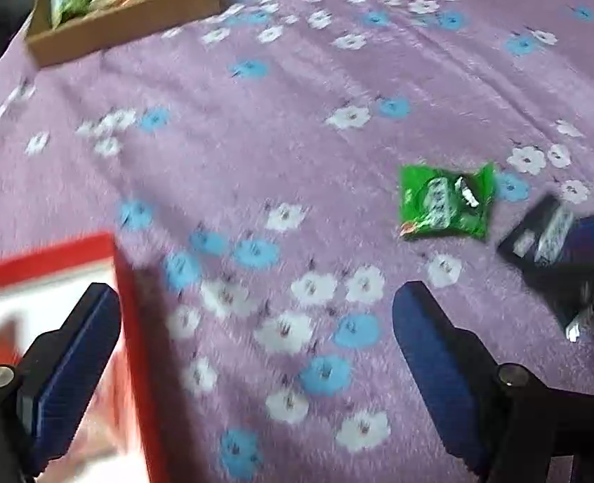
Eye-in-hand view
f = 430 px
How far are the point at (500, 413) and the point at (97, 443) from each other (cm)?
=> 14.0cm
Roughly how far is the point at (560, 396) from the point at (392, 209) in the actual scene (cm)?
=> 16.3cm
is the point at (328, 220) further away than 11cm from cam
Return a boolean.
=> true
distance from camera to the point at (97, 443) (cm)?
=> 14.2cm
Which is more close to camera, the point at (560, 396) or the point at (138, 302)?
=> the point at (560, 396)
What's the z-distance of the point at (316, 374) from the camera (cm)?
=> 18.4cm
